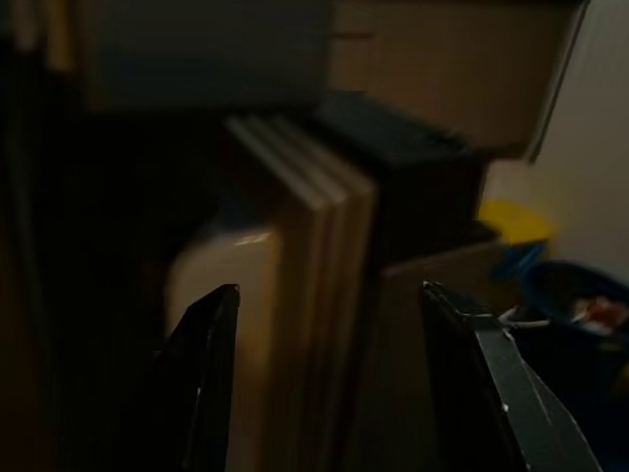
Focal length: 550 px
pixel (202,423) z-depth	7.4 centimetres
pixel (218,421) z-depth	8.4 centimetres
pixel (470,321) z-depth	8.7 centimetres
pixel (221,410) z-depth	8.5 centimetres
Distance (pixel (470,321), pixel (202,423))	4.3 centimetres
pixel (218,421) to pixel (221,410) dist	0.2 centimetres
